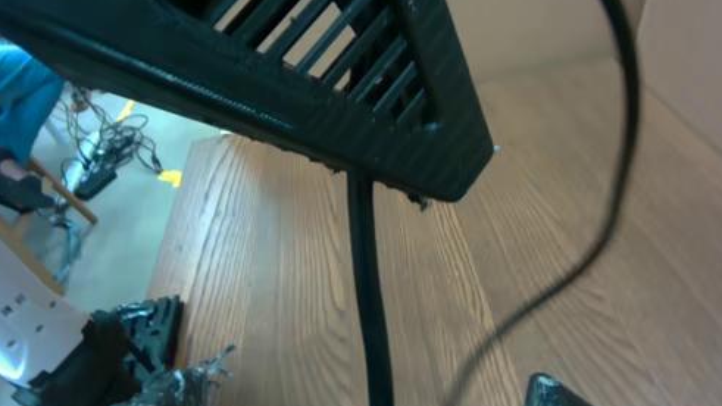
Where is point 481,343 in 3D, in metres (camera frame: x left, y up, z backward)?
(-0.127, -0.148, -0.494)

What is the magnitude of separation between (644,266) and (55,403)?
592mm

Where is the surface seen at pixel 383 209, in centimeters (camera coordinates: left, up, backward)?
(-3.2, -1.0, -67.8)

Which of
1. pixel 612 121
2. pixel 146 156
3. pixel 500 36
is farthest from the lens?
pixel 146 156

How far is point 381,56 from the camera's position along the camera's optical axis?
8.4 cm

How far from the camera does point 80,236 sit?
83.31 inches

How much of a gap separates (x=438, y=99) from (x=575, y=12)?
0.901 meters

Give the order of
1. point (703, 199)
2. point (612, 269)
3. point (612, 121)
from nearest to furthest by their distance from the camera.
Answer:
point (612, 269), point (703, 199), point (612, 121)

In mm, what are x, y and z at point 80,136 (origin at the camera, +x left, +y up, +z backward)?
(1590, 378, -2736)

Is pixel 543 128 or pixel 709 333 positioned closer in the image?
pixel 709 333

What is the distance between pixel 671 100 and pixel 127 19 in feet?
2.856

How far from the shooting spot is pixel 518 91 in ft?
2.791

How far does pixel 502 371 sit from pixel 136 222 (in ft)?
6.573

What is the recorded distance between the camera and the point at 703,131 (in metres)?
0.682

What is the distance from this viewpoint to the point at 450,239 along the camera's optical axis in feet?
2.010

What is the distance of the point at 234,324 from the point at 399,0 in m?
0.546

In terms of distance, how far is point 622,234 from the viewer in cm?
56.9

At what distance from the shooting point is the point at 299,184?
2.492 ft

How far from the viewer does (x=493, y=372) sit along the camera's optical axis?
46.6cm

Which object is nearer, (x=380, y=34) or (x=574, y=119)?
(x=380, y=34)

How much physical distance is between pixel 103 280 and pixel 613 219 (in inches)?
73.60

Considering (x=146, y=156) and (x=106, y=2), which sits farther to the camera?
(x=146, y=156)

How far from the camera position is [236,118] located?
0.238 ft
